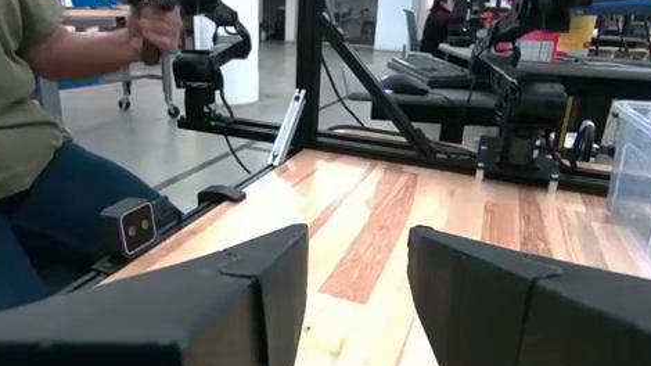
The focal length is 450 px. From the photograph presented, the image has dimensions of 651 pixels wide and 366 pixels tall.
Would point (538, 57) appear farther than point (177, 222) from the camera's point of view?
Yes

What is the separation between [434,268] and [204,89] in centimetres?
86.6

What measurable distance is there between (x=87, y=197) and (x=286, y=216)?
30.6 cm

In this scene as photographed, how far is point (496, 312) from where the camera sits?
7.2 centimetres

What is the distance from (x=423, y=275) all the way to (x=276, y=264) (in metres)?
0.041

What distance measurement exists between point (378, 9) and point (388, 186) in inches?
170.16

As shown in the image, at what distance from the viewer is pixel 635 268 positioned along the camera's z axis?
1.601 ft

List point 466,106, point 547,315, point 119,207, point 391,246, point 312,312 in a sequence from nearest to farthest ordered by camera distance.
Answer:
point 547,315 < point 312,312 < point 119,207 < point 391,246 < point 466,106

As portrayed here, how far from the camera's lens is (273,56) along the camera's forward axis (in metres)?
4.573

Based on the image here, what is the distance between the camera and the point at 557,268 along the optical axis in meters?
0.070

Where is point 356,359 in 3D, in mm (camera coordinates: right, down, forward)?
(23, 132, 343)

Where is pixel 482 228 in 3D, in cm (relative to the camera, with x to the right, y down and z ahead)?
(19.4, 5.5, 56.4)

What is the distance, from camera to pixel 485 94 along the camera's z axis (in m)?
1.075

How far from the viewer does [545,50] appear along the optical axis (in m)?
1.196

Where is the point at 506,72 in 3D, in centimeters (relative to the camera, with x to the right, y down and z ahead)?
(29.6, -18.1, 73.8)

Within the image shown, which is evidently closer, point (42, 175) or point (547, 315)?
point (547, 315)

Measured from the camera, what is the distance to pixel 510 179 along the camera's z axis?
2.376 feet

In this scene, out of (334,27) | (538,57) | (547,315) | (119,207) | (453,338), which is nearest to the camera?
(547,315)

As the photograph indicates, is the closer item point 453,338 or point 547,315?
point 547,315

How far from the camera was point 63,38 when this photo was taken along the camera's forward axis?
0.647m

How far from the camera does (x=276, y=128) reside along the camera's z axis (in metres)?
0.880

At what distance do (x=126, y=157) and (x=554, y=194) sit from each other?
8.805ft
